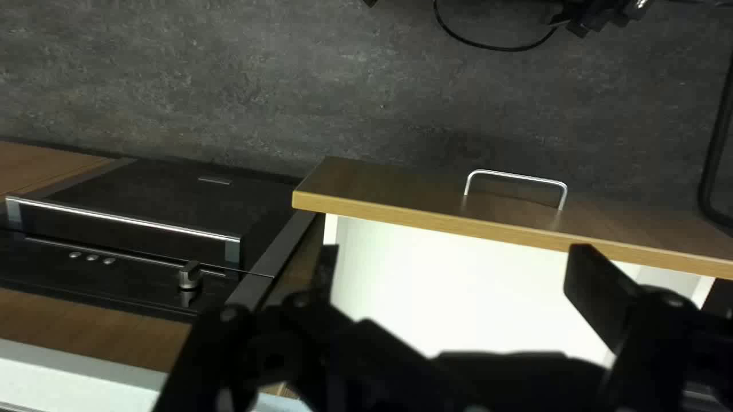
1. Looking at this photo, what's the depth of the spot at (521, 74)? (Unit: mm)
Roughly 1099 mm.
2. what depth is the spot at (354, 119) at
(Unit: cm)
Roughly 125.4 cm.
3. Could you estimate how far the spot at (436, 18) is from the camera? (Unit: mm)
Roughly 1113 mm.
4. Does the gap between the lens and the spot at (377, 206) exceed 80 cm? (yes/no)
No.
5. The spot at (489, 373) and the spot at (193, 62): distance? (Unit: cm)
Roughly 139.8 cm.
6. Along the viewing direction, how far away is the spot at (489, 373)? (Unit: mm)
Roughly 90 mm.
